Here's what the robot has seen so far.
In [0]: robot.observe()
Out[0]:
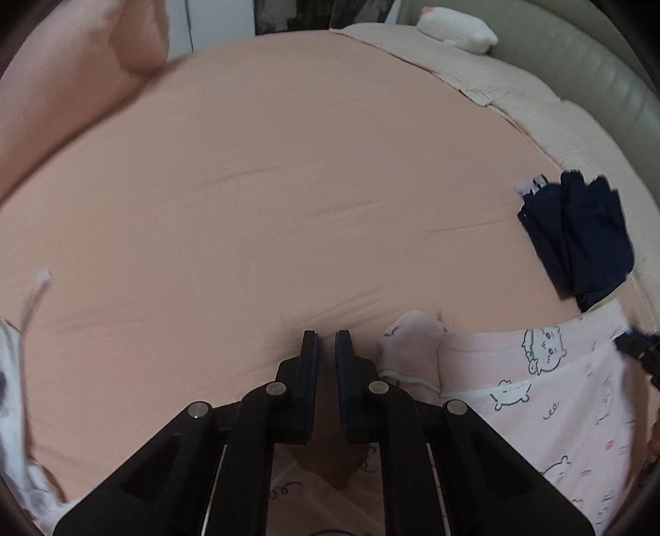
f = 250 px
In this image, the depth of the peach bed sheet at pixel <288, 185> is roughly 18.3 cm.
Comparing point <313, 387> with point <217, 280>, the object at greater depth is point <217, 280>.
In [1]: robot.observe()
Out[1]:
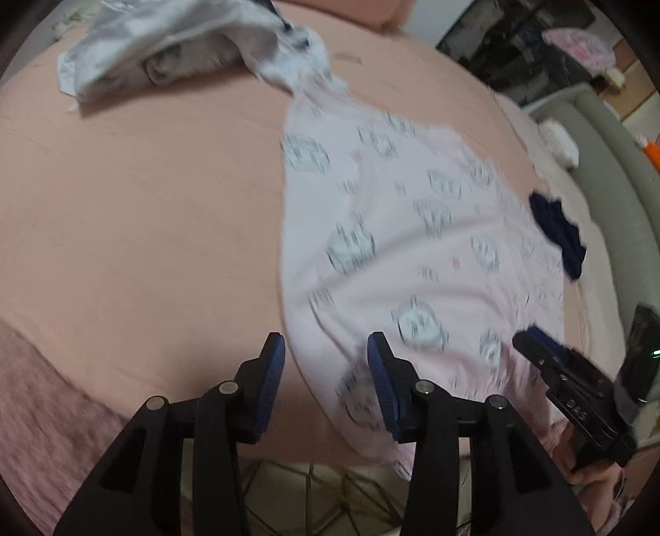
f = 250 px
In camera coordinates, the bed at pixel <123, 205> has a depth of 13.1 cm.
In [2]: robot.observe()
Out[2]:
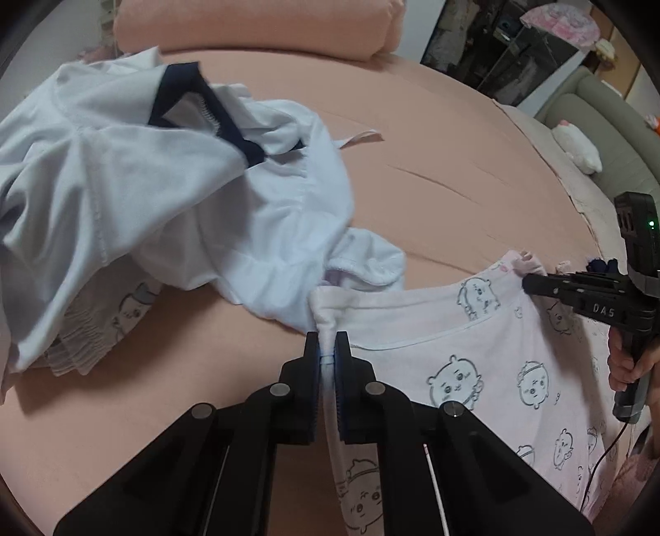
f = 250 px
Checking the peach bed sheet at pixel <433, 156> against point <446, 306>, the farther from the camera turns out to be the peach bed sheet at pixel <433, 156>.
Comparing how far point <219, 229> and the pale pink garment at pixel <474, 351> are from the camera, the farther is the pale pink garment at pixel <474, 351>.
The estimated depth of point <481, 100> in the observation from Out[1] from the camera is 60.0 cm.
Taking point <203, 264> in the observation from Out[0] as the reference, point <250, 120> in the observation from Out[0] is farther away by 8.9 cm.
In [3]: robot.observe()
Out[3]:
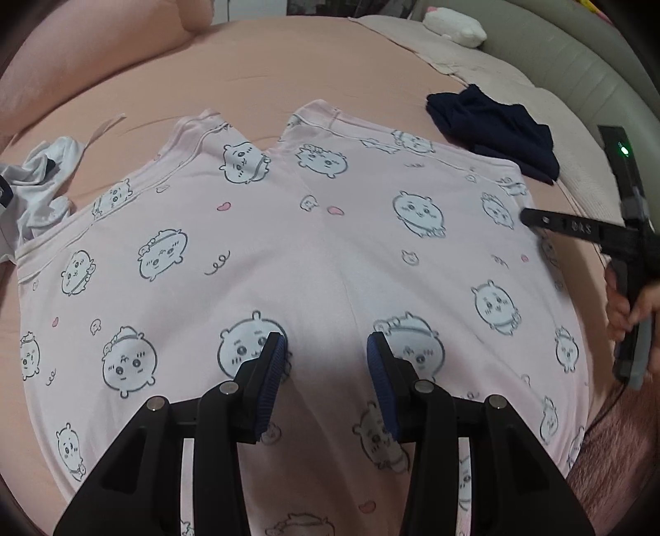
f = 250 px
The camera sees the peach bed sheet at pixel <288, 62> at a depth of 30.8 cm.
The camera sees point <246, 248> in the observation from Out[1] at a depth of 15.6 cm.
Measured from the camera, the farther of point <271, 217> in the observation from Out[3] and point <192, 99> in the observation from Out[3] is point <192, 99> in the observation from Out[3].
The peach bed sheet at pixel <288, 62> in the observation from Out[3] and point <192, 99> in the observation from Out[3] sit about 17.9 cm from each other.
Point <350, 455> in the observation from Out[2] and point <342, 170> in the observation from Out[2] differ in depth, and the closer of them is point <350, 455> in the observation from Out[2].
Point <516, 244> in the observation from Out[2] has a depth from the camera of 21.4 cm.
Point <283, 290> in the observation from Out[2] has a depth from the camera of 11.8 cm.
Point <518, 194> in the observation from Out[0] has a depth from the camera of 20.6 cm.
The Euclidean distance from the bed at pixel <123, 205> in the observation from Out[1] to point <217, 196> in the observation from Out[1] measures 7.2 cm.
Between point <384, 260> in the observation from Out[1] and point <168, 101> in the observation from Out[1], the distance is 25.6 cm.
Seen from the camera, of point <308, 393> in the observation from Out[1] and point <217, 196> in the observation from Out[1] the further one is point <217, 196> in the observation from Out[1].
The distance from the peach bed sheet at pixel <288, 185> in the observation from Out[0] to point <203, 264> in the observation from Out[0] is 8.6 cm.
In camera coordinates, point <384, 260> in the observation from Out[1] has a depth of 18.6 cm.
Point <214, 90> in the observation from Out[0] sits 29.7 cm from the camera.
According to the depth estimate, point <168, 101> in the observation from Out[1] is 17.1 cm from the camera.
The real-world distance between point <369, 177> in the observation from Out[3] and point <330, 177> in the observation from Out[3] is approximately 3.2 cm.
